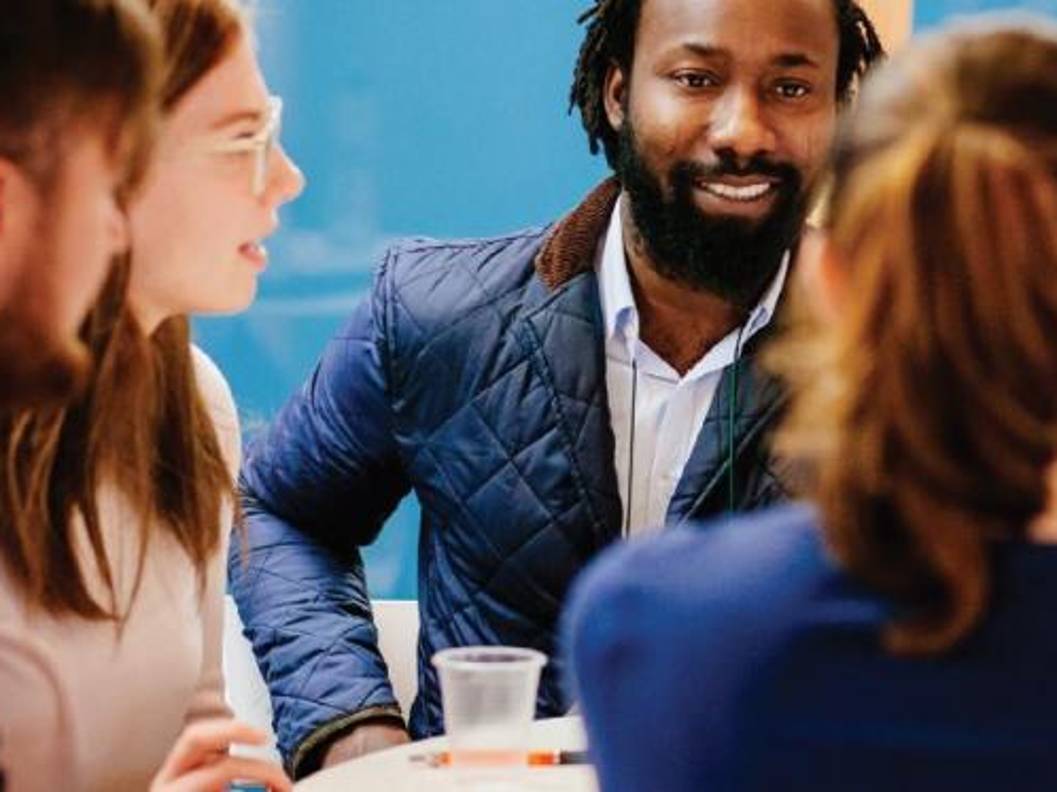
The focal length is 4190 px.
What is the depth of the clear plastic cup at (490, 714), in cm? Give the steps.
Edge pixels: (489, 646), (489, 767)
Real span ≈ 7.3 cm
Span in pixels = 767 - 646 = 121 px
Depth = focal length × real span / span in pixels = 4190 × 7.3 / 121 = 252.8 cm
